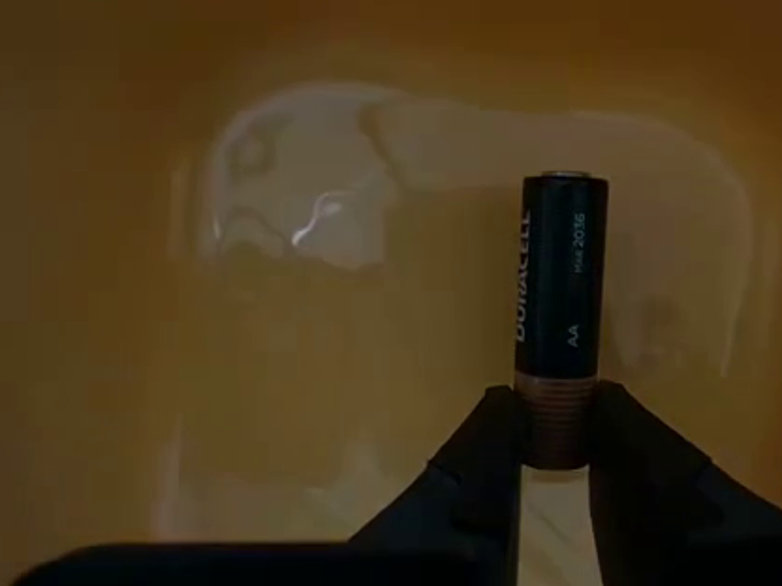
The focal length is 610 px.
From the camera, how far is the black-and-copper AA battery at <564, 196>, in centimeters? Approximately 9.5 centimetres
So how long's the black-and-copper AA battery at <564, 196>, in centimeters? Approximately 4.6 centimetres
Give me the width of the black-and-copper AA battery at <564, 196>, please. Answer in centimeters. Approximately 1.3 centimetres
